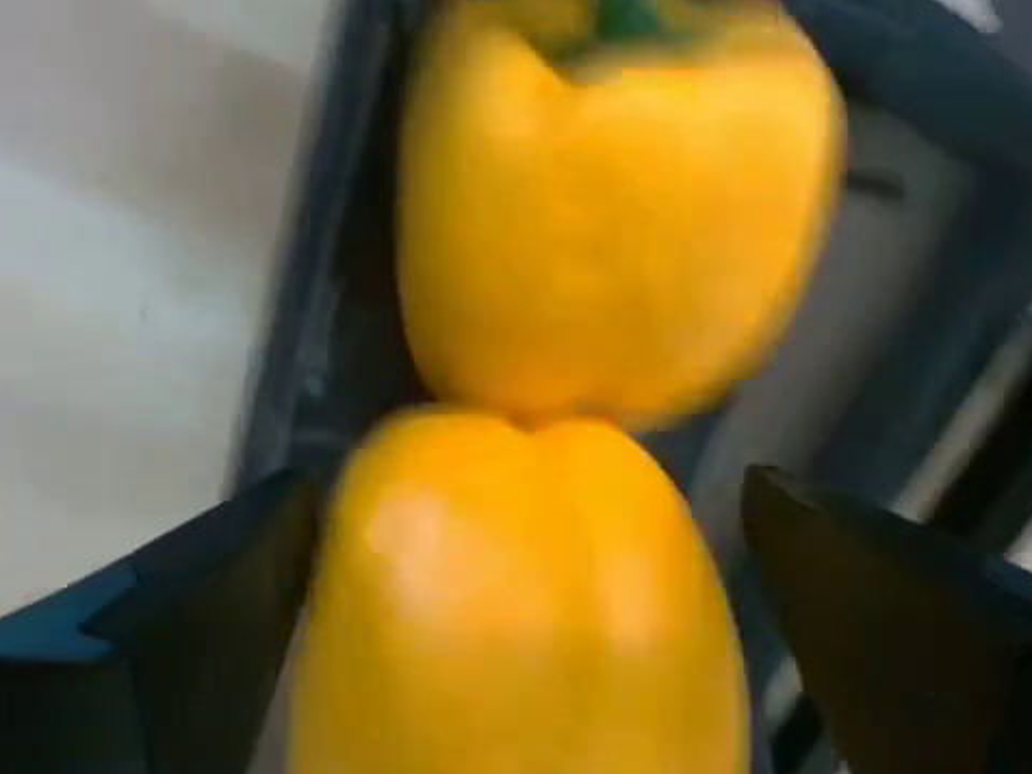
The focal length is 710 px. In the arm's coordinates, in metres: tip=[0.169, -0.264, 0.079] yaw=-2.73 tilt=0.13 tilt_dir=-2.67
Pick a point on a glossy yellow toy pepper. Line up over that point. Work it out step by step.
Glossy yellow toy pepper: pixel (621, 174)
Going straight down, the gripper lands at: (547, 510)
Gap right in the image ≈ 0.010 m
Gap up in the image ≈ 0.049 m
Image right, in the arm's axes = (cos(yaw), sin(yaw)) = (cos(-2.73), sin(-2.73)) = (-0.916, -0.400)
Image up, in the arm's axes = (-sin(yaw), cos(yaw)) = (0.400, -0.916)
Move = gap right · image right + gap up · image up = 0.010 · (-0.916, -0.400) + 0.049 · (0.400, -0.916) = (0.010, -0.049) m
New position = tip + move = (0.169, -0.264) + (0.010, -0.049) = (0.179, -0.313) m
Length of the move = √(0.010² + (-0.049)²) = 0.050 m
Lined up already (within 0.02 m)? 0.050 ≥ 0.02, so no
